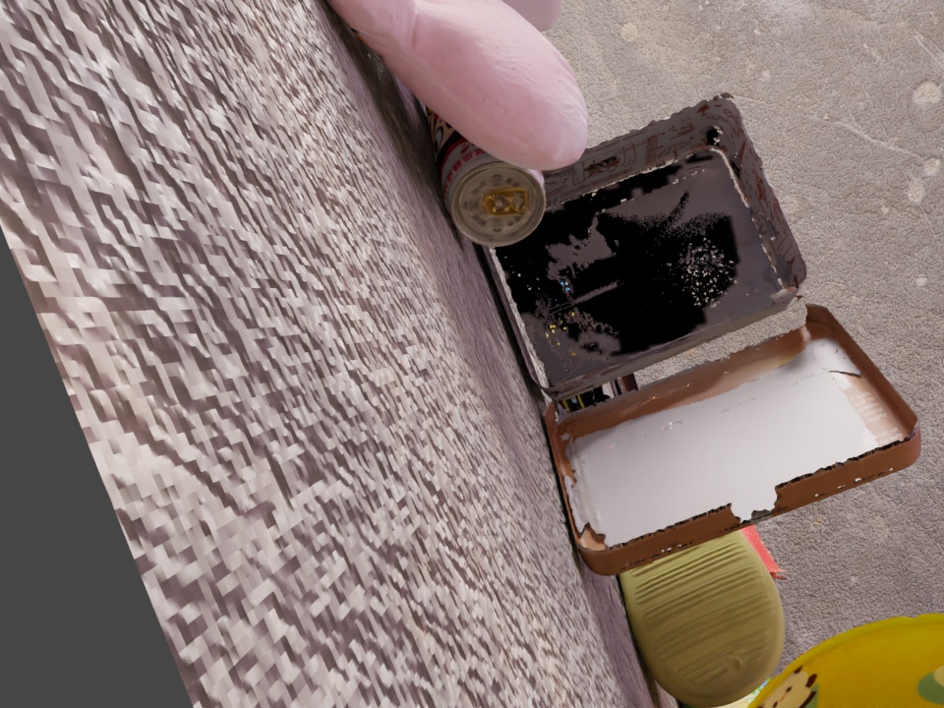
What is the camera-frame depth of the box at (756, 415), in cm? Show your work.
Opposite edges: (617, 136), (760, 523)
True span parallel to the image plane ≈ 23.9 cm
Span in the image = √((760 - 617)² + (523 - 136)²) = 413 px
Focal length ≈ 900 px
Depth = focal length · true span / span in the image = 900 · 23.9 / 413 = 52.1 cm
